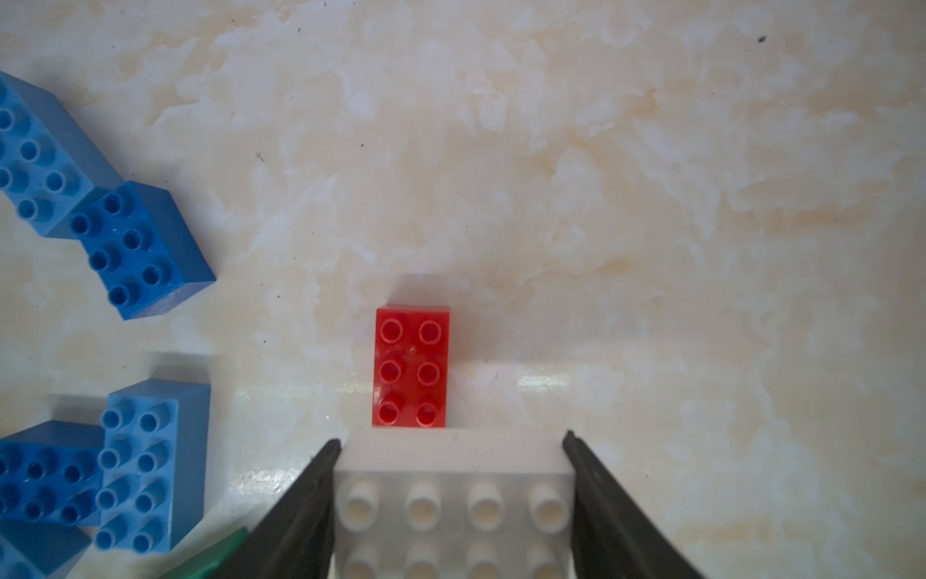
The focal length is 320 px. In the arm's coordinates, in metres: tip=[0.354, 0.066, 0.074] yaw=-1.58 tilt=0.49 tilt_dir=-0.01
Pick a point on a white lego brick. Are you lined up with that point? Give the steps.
White lego brick: pixel (454, 502)
Where the gripper would land: (455, 465)
Gap right in the picture ≈ 0.000 m
Gap up in the picture ≈ 0.002 m
Picture right, in the arm's axes = (cos(yaw), sin(yaw)) = (cos(-1.58), sin(-1.58)) = (-0.009, -1.000)
Picture up, in the arm's axes = (-sin(yaw), cos(yaw)) = (1.000, -0.009)
Move = gap right × picture right + gap up × picture up = 0.000 × (-0.009, -1.000) + 0.002 × (1.000, -0.009) = (0.002, 0.000) m
Goal = tip + move = (0.354, 0.066) + (0.002, 0.000) = (0.356, 0.066) m
Distance to move = √(0.002² + 0.000²) = 0.002 m
Lined up (within 0.02 m)? 0.002 < 0.02, so yes
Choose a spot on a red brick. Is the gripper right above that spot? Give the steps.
Red brick: pixel (411, 368)
Where the gripper would land: (455, 465)
Gap right in the picture ≈ -0.018 m
Gap up in the picture ≈ 0.017 m
Picture right, in the arm's axes = (cos(yaw), sin(yaw)) = (cos(-1.58), sin(-1.58)) = (-0.009, -1.000)
Picture up, in the arm's axes = (-sin(yaw), cos(yaw)) = (1.000, -0.009)
Move = gap right × picture right + gap up × picture up = -0.018 × (-0.009, -1.000) + 0.017 × (1.000, -0.009) = (0.017, 0.018) m
Goal = tip + move = (0.354, 0.066) + (0.017, 0.018) = (0.371, 0.084) m
Distance to move = √(0.017² + 0.018²) = 0.025 m
Lined up (within 0.02 m)? 0.025 ≥ 0.02, so no
